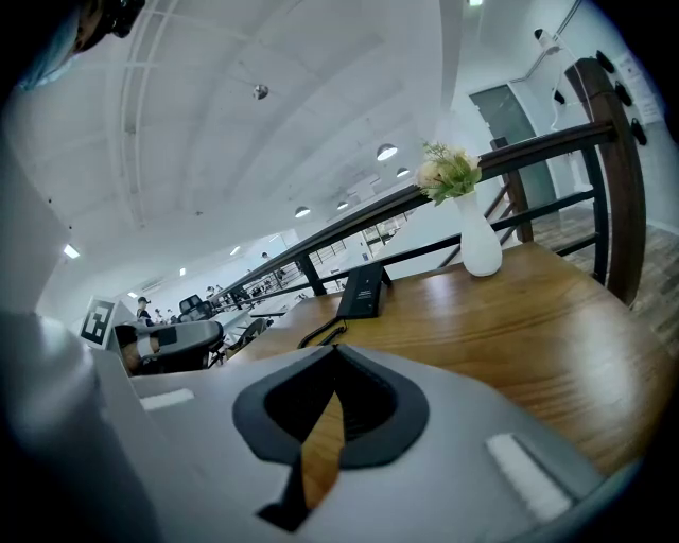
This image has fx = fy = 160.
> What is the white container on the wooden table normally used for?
Holding flowers
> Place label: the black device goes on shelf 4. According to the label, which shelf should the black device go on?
The black device should go on shelf 4.
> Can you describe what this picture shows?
A wide-angle view from a gripper shows a wooden table with a white vase of flowers and a black device beside a dark railing, in a bright room with white walls and ceiling.
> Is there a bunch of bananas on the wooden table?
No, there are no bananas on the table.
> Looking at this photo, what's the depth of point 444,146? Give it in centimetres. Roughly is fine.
~26 centimeters
